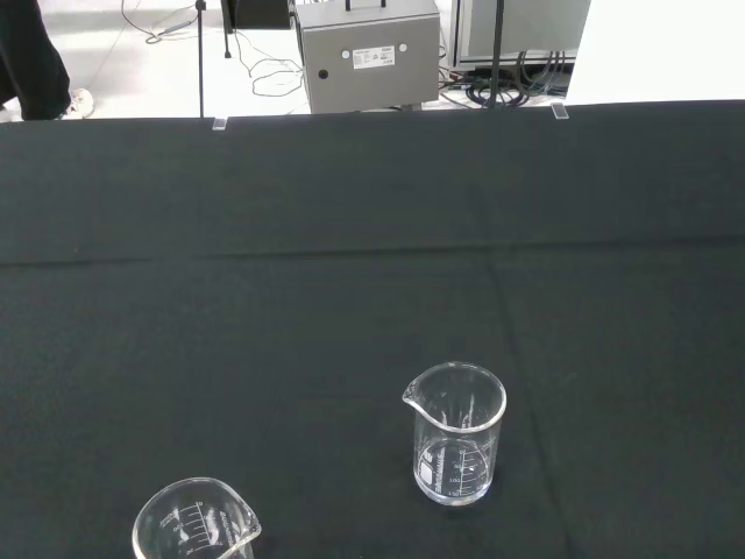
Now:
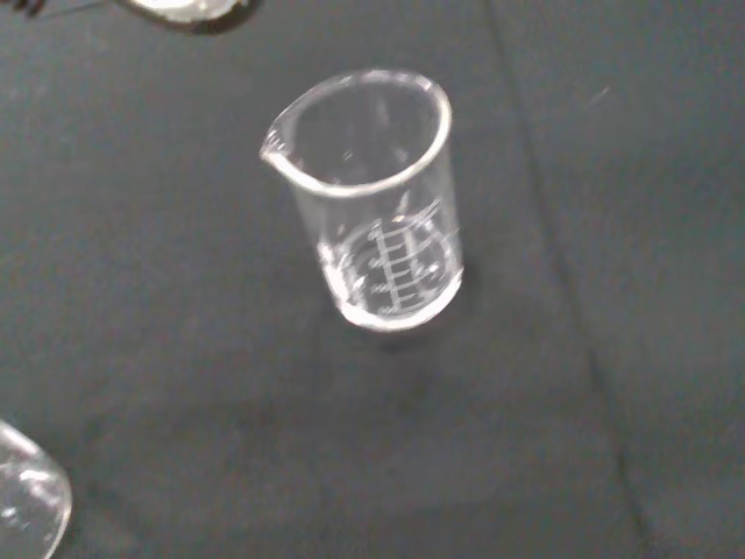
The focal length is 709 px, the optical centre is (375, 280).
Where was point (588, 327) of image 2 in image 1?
[564, 518]
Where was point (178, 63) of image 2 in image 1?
[305, 310]
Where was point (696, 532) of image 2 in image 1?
out of view
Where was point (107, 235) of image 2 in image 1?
[267, 422]
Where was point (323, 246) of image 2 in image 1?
[428, 452]
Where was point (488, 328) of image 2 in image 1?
[508, 512]
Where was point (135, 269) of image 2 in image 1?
[287, 447]
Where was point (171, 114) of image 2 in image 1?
[303, 345]
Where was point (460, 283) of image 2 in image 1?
[491, 482]
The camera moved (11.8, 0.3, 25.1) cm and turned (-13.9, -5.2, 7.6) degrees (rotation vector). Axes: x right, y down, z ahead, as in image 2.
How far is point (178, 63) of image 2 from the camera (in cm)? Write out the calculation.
Match in image 1: (305, 310)
Lens distortion: small
Corrected for the turn = (305, 310) rotated by (13.9, 5.2, -7.6) degrees = (362, 142)
Parallax in x = 362 − 178 = 184 px
Pixels from centre = 362 − 375 = -13 px
Depth = (focal length × move right − pixels from centre × move ahead) ÷ parallax = (709 × 11.8 − (-13) × 25.1) ÷ 184 = (8366.2 − (-326.3)) ÷ 184 = 8692.5 ÷ 184 = 47.2 cm
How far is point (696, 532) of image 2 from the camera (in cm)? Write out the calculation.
Match in image 1: out of view, so can't triangulate
Estimated depth ≈ 25.9 cm
